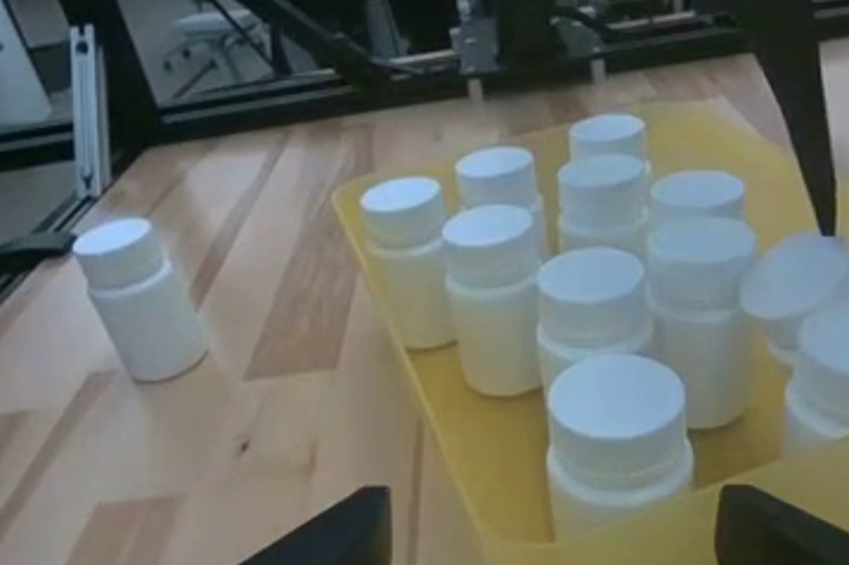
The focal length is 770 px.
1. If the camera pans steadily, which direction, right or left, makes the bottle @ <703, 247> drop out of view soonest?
left
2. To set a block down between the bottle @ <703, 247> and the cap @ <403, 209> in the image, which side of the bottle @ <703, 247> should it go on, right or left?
left
